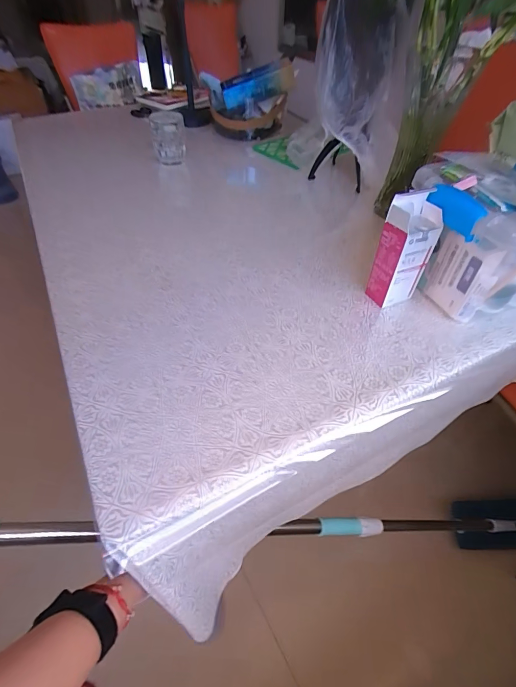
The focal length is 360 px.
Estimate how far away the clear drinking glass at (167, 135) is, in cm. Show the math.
Opposite edges: (164, 111), (173, 165)
Real size ≈ 13.2 cm
Apparent size = √((173 − 164)² + (165 − 111)²) = 55 px
Distance from the camera = focal length × real size ÷ apparent size = 360 × 13.2 ÷ 55 = 86.4 cm
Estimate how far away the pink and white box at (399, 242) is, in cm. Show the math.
Opposite edges: (425, 190), (386, 307)
Real size ≈ 16.8 cm
Apparent size = √((425 − 386)² + (307 − 190)²) = 123 px
Distance from the camera = focal length × real size ÷ apparent size = 360 × 16.8 ÷ 123 = 49.2 cm
